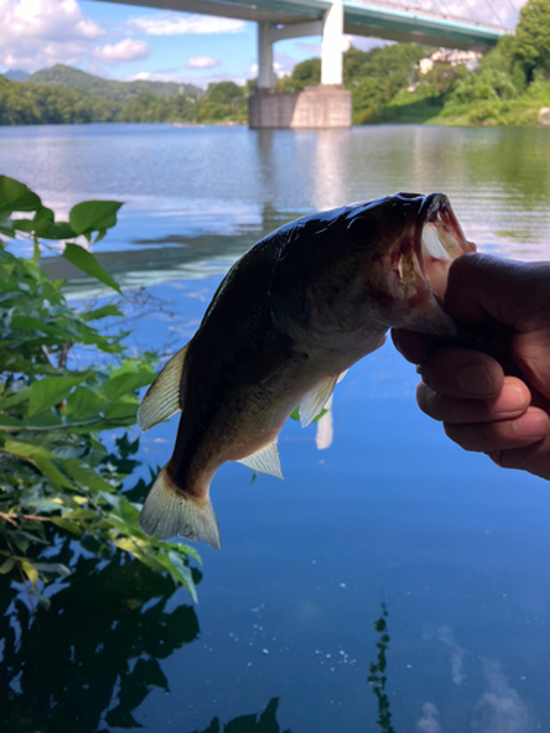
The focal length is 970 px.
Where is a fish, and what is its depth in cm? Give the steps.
Position in the image: (294, 340)
Edge pixels: (141, 525), (437, 194)
Size in pixels = √((437 − 141)² + (525 − 194)²) = 444 px
Actual size ≈ 24.0 cm
Distance = focal length × actual size / size in pixels = 970 × 24.0 / 444 = 52.4 cm
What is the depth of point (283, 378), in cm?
53.4
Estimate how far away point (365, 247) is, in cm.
47.8
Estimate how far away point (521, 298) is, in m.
0.533
